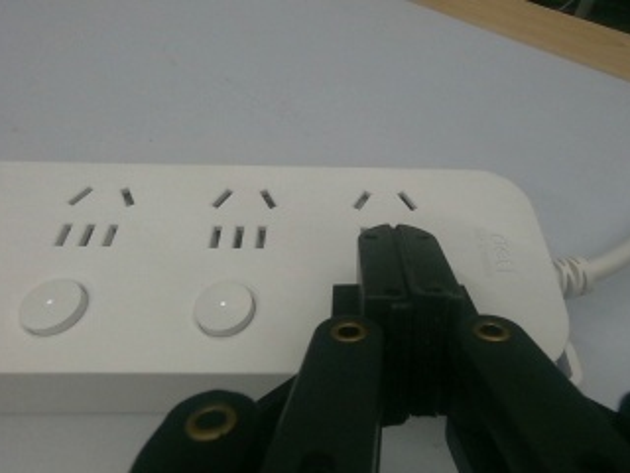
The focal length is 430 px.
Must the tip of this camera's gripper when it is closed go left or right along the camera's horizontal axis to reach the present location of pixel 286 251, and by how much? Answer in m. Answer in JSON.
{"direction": "left", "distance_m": 0.025}

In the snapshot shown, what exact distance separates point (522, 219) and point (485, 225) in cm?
1.2

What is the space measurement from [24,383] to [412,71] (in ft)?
0.69

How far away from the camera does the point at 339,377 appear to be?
0.201 feet

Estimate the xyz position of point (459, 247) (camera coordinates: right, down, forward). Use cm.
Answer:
(3.6, 0.3, 10.5)

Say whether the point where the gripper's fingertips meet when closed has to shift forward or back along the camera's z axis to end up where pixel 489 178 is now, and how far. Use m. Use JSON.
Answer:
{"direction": "forward", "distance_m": 0.020}

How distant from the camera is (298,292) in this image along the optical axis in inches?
4.46

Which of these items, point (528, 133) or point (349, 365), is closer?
point (349, 365)

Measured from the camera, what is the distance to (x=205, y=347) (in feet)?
0.34

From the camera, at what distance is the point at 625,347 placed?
0.13 meters

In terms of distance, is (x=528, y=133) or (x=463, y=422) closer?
(x=463, y=422)

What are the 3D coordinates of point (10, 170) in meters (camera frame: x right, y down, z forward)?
(-0.096, -0.021, 0.142)

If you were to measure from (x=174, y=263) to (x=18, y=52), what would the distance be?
197mm

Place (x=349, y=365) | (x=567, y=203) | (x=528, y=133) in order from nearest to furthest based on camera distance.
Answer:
(x=349, y=365) → (x=567, y=203) → (x=528, y=133)

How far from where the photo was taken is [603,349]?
0.13 m

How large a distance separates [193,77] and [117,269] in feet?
0.45

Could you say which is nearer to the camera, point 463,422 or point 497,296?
point 463,422

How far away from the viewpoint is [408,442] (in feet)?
0.38

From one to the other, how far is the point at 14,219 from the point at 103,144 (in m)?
0.07

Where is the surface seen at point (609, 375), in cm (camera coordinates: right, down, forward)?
(9.3, 4.4, 12.7)

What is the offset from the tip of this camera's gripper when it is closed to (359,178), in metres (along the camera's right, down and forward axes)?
(-0.003, -0.025, 0.027)

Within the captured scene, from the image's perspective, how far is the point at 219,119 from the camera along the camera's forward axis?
0.20 metres

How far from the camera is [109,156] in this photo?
0.19m

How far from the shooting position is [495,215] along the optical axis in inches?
4.99

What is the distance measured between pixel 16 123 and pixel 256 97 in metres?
0.11

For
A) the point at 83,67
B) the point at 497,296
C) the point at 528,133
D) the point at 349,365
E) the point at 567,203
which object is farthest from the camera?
the point at 83,67

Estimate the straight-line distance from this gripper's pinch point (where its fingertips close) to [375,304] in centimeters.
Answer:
3.7
